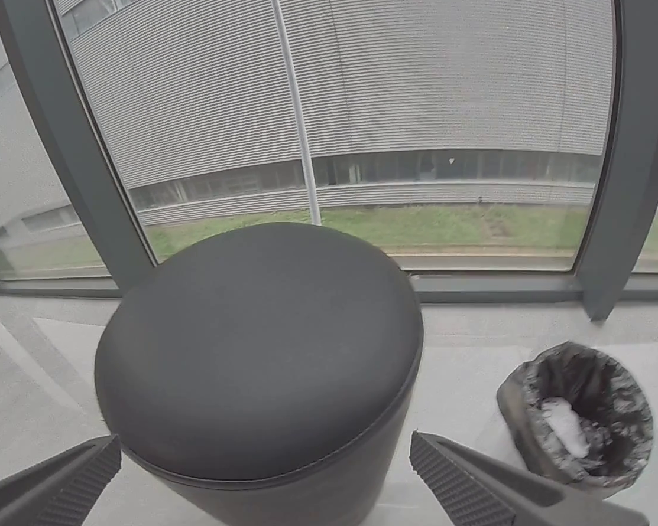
Find the depth of the spot at x=25, y=380. A rough figure will do.

It's roughly 0.69 m from the lens.

Please report how much more distance separates the camera from the spot at x=409, y=247 than from the spot at x=370, y=394. A rough figure will do.

0.71 m.

What's the distance from my viewpoint to the spot at x=499, y=206? A rough figure will do.

I'd say 0.79 m.

is the spot at x=83, y=241 nearer to camera compared to the spot at x=169, y=116

no

